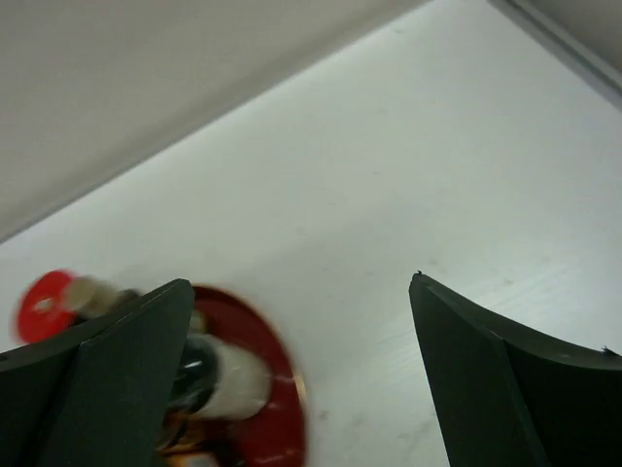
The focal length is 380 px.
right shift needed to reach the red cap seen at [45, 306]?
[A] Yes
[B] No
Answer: [B] No
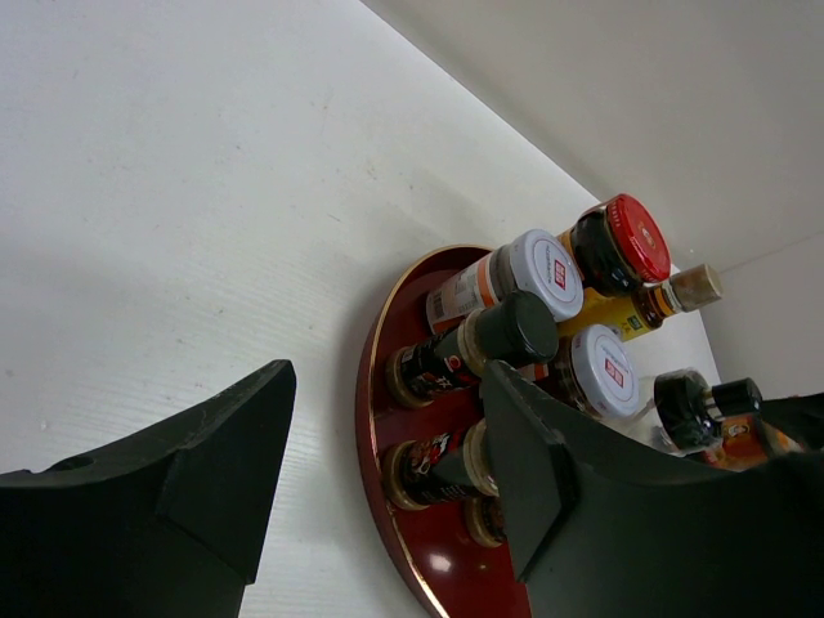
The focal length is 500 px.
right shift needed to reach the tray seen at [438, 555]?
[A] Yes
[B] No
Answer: [A] Yes
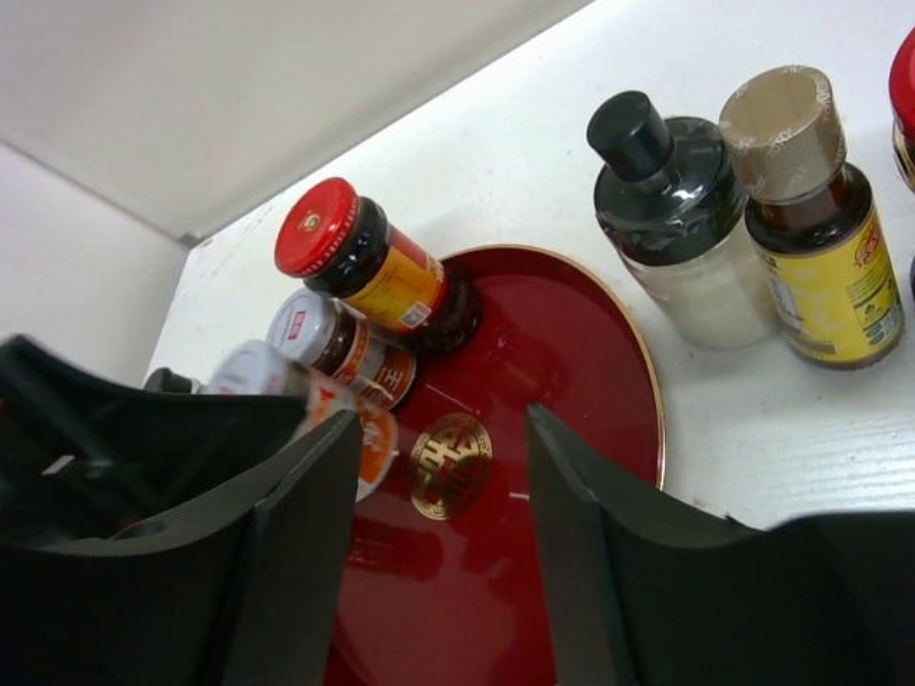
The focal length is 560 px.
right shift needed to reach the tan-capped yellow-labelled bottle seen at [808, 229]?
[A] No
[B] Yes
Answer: [B] Yes
